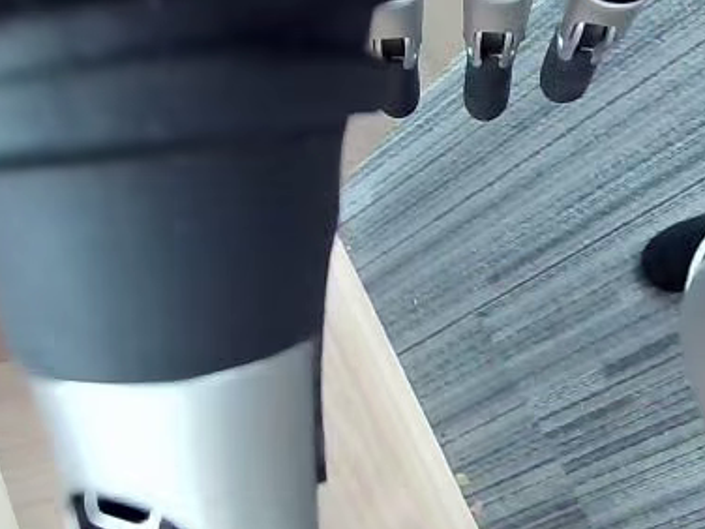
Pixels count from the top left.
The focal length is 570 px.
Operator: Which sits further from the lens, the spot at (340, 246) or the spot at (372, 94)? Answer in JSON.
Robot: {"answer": "spot at (340, 246)"}
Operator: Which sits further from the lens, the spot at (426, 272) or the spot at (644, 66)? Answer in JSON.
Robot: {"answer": "spot at (426, 272)"}
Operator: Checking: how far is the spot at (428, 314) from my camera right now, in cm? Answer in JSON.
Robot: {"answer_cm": 66.4}
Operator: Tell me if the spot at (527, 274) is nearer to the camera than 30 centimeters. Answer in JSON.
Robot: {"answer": false}
